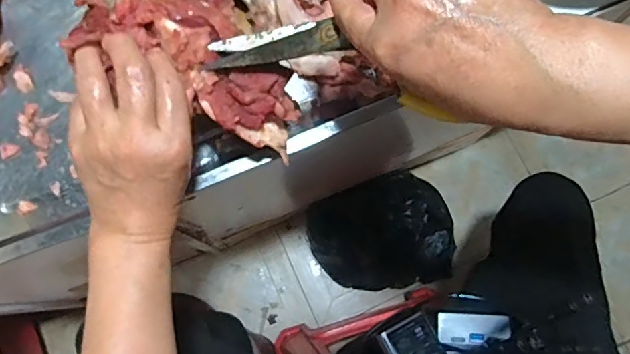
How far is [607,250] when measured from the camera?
4.070 ft

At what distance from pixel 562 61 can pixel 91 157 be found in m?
0.287

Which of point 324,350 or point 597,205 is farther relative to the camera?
point 597,205

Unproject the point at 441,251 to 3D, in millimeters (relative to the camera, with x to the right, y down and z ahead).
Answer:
(291, 171, 1145)

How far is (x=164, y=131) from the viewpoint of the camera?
33.4 centimetres

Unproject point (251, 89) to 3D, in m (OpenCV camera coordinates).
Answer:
(-0.046, -0.064, 0.363)

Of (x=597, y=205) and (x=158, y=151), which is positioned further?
(x=597, y=205)

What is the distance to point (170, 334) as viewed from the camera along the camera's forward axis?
36.3 cm

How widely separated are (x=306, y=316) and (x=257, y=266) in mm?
160

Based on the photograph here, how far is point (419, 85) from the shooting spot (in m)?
0.278

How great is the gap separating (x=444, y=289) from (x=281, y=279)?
370 mm

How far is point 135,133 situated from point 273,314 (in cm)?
86.9

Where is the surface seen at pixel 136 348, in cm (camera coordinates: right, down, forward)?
(-12.1, 11.7, 33.8)

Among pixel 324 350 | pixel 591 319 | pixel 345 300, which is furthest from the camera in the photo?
pixel 345 300

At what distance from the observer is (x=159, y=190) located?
35.2 centimetres

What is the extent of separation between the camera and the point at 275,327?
111.9cm

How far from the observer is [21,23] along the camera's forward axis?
0.508 m

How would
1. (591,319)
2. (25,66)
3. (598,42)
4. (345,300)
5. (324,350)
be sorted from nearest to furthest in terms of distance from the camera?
(598,42), (25,66), (591,319), (324,350), (345,300)

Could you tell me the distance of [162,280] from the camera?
0.368 m

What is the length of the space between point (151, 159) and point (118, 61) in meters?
0.068

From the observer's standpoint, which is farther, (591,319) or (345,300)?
(345,300)

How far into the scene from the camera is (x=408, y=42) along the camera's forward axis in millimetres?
267

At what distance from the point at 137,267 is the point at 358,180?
31.34 inches
